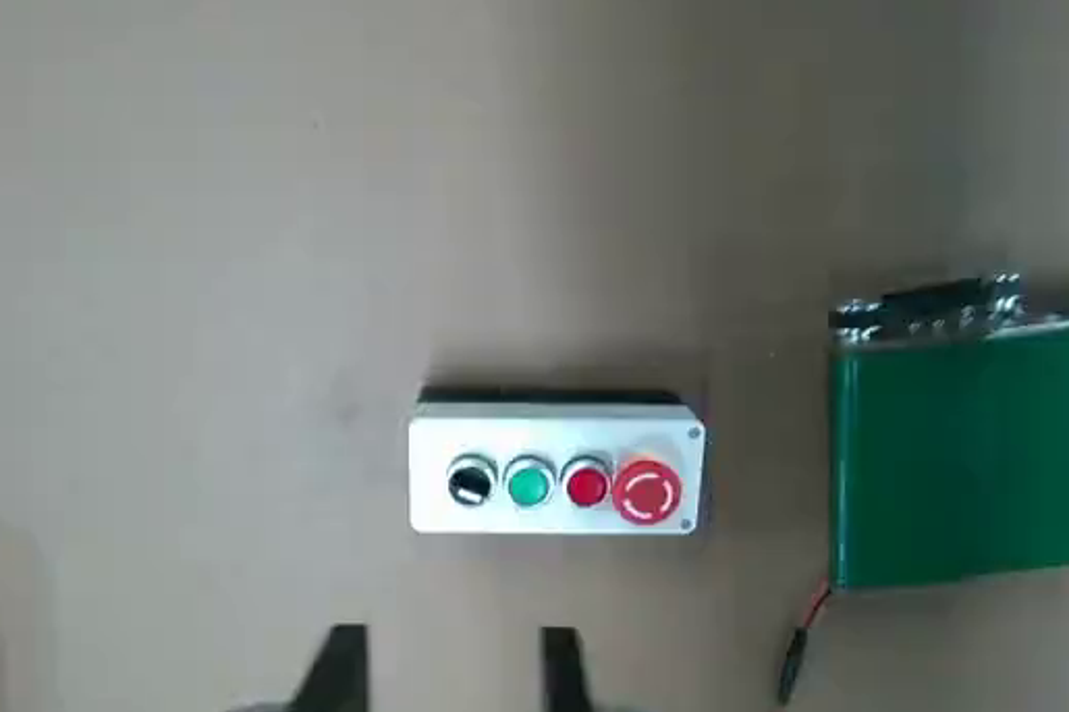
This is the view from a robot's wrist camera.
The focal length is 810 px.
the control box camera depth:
18 in
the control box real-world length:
7 in
